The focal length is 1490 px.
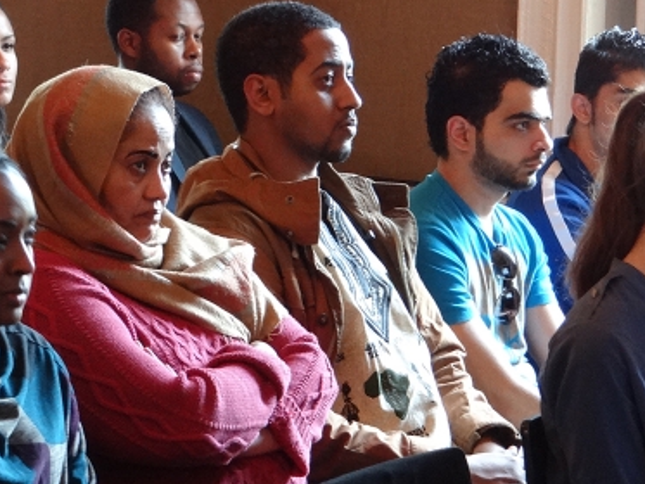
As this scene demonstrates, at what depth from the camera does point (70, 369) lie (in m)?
2.08

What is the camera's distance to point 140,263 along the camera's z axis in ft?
7.32

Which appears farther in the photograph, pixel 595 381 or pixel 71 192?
pixel 71 192

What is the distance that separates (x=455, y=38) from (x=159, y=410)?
2.21 metres

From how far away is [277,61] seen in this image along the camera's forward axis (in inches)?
108

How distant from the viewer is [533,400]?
2875 mm

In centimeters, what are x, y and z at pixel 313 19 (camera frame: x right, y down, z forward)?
(-2, -41, 279)

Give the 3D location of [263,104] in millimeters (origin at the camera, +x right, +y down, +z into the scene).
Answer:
(-106, -249, 2717)

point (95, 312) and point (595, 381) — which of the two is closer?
point (595, 381)

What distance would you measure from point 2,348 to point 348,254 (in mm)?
890

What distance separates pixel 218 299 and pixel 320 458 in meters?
0.32

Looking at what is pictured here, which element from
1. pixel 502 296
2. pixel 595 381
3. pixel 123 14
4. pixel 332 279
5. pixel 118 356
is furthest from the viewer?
pixel 123 14

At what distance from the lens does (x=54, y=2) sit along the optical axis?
4544 mm

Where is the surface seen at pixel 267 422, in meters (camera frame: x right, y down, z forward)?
(-0.08, 0.26, 2.18)

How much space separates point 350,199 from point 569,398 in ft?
3.68

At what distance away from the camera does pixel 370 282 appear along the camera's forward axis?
264 cm

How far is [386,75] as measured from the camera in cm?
414

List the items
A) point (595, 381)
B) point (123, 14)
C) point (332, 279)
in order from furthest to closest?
point (123, 14), point (332, 279), point (595, 381)

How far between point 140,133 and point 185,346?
323 mm

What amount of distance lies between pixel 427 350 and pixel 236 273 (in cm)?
54

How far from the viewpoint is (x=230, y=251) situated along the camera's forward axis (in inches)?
92.2

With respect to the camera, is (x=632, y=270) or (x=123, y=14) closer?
(x=632, y=270)

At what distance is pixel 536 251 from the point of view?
3.19 metres
